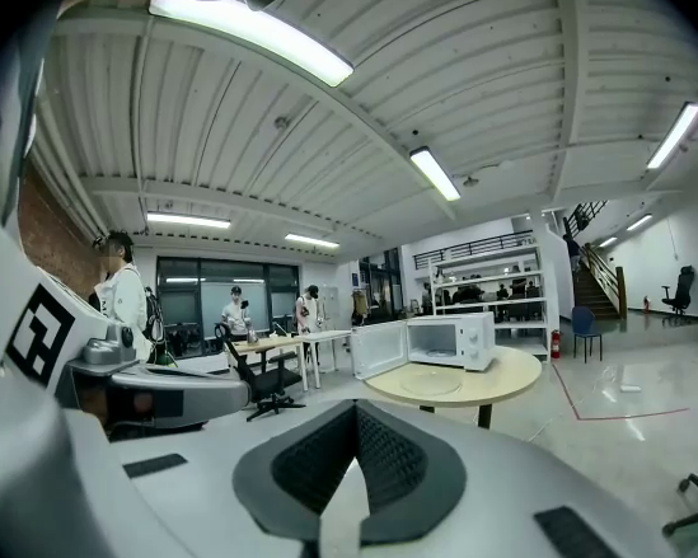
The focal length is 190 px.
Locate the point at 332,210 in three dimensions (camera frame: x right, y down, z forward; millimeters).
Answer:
(-298, -1228, 3383)

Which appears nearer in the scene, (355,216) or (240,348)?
(240,348)

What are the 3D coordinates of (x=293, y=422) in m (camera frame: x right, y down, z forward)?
(-0.025, 0.062, 0.069)

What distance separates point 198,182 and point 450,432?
3.179m

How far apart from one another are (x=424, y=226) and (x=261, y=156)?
344.2 centimetres

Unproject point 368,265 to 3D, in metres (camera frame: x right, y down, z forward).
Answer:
(0.552, -0.412, 5.605)

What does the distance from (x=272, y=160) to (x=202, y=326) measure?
144.31 inches

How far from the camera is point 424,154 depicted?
1689 millimetres

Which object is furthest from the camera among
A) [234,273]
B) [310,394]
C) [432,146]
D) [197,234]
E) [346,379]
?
[234,273]

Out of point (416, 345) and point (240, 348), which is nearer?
point (416, 345)

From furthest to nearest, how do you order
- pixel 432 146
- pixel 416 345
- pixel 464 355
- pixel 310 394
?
pixel 310 394, pixel 432 146, pixel 416 345, pixel 464 355

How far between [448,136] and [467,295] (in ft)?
9.994

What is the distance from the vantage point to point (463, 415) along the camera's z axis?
4.600 feet

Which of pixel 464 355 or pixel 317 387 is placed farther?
pixel 317 387

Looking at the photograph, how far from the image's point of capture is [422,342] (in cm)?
112.8

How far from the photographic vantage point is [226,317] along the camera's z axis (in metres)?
3.085

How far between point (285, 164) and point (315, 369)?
2786 mm

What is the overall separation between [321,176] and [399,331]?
7.550 feet

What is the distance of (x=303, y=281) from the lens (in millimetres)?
4964

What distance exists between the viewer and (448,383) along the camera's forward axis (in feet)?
2.140

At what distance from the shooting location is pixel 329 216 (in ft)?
11.814

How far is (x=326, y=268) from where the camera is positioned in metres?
5.396

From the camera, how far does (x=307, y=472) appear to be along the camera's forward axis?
55 mm
